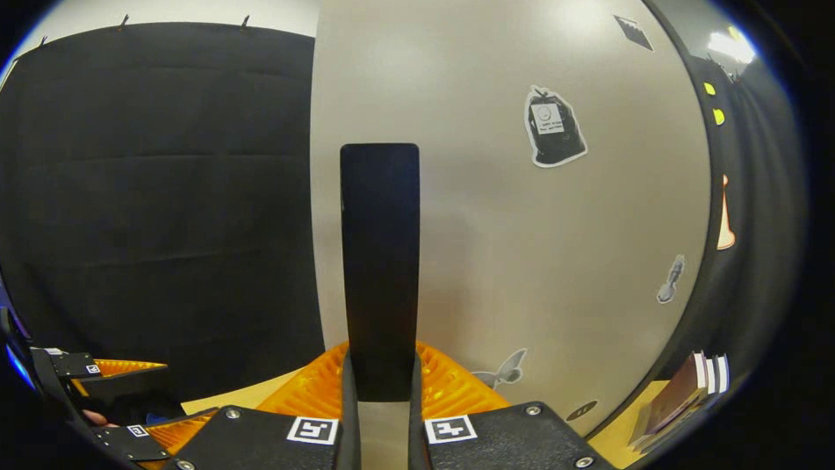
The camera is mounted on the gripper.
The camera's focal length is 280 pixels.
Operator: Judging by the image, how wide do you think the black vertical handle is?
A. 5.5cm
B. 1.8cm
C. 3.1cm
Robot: C
